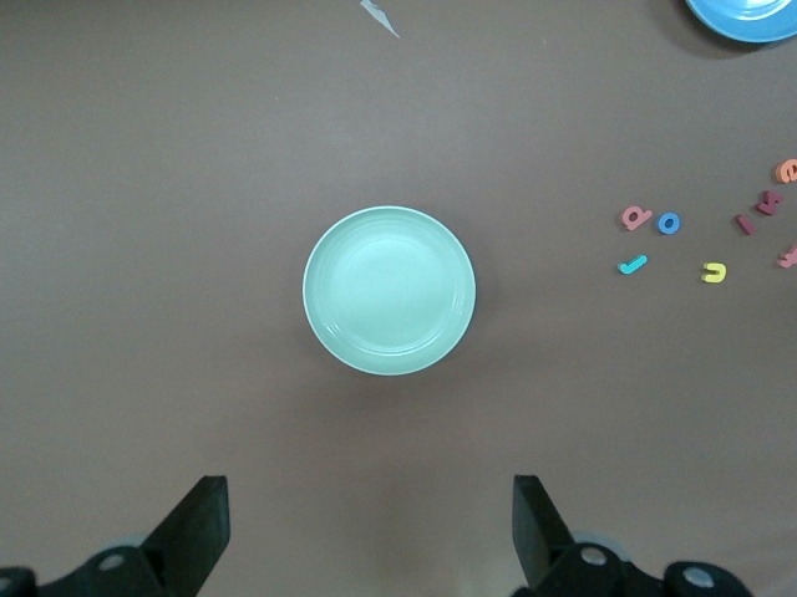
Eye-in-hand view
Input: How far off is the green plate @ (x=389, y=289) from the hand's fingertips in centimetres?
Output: About 41.6 cm from the green plate.
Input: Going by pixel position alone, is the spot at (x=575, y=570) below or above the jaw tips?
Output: In the 2D image, the spot at (x=575, y=570) is below the jaw tips.
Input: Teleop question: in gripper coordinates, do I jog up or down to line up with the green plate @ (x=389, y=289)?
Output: The gripper should go up.
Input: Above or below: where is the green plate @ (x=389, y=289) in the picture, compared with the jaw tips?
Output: In the picture, the green plate @ (x=389, y=289) is above the jaw tips.
